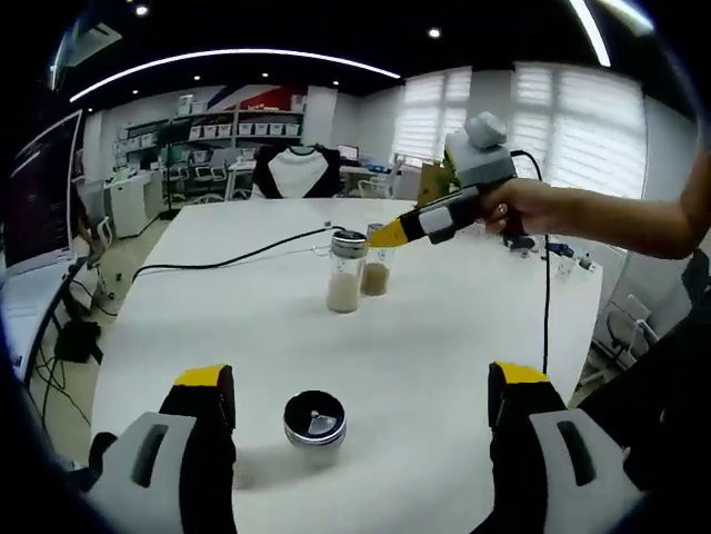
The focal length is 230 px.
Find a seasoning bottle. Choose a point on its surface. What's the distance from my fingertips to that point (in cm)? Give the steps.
Where the fingertips would meet: at (358, 355), depth ~ 12.4 cm
Seasoning bottle: at (347, 244), depth ~ 32.2 cm
Ahead = object depth - fingertip depth = 32.2 - 12.4 = 19.8 cm
Right of the fingertips ~ -2.0 cm
Down from the fingertips ~ -7.9 cm
Distance = sqrt(ahead**2 + right**2 + down**2) = sqrt(19.8**2 + (-2.0)**2 + (-7.9)**2) = 21.4 cm
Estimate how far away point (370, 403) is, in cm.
23.2
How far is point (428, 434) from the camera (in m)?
0.20
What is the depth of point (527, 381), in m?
0.07
